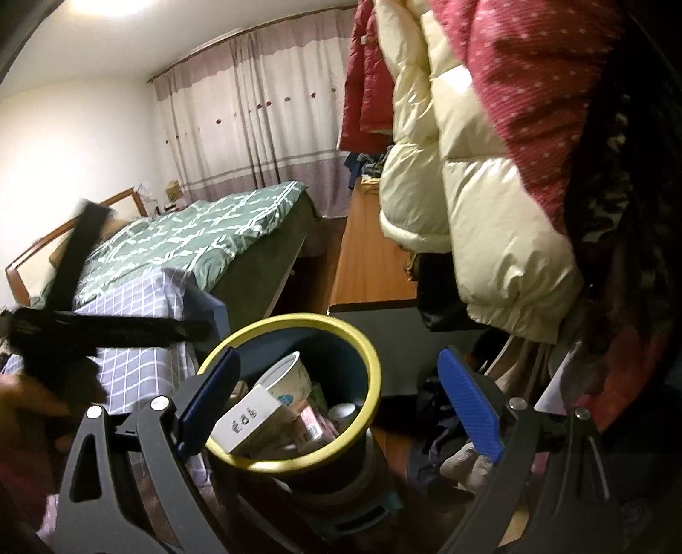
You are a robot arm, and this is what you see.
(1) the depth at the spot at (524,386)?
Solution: Approx. 19 centimeters
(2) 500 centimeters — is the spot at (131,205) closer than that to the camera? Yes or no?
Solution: Yes
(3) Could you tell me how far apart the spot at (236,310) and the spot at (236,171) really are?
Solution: Approx. 243 centimeters
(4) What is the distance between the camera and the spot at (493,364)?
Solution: Approx. 22 centimeters
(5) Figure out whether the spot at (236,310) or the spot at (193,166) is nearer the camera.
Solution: The spot at (236,310)
